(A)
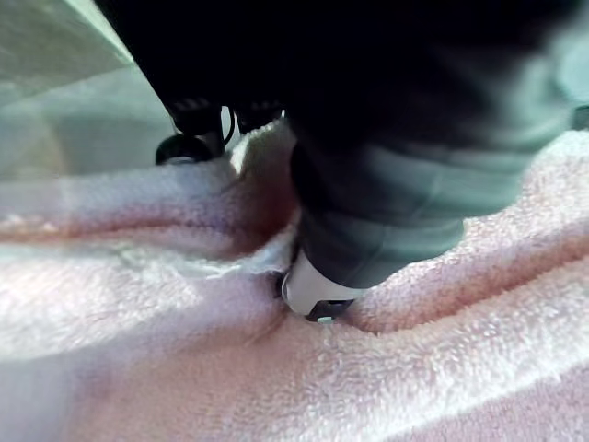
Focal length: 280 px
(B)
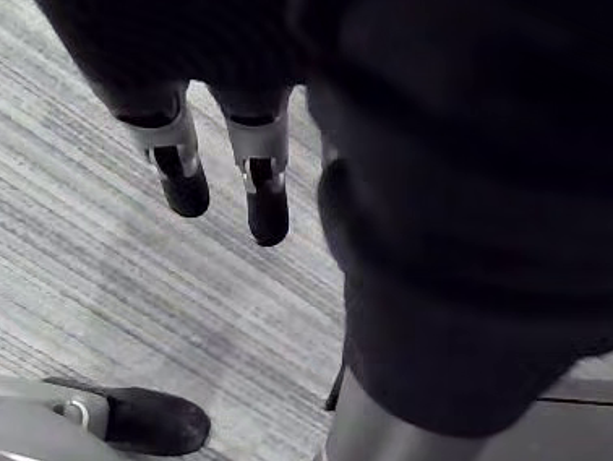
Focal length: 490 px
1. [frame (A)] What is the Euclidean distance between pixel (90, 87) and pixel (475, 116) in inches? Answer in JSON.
{"result_in": 7.9}
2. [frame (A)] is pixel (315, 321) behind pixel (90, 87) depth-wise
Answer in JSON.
{"result": false}
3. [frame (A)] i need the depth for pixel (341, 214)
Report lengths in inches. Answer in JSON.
{"result_in": 2.5}
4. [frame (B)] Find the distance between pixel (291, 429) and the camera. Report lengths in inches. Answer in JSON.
{"result_in": 22.2}
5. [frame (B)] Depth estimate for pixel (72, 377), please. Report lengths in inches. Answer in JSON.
{"result_in": 20.8}
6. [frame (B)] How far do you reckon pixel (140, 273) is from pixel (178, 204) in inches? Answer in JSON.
{"result_in": 15.2}
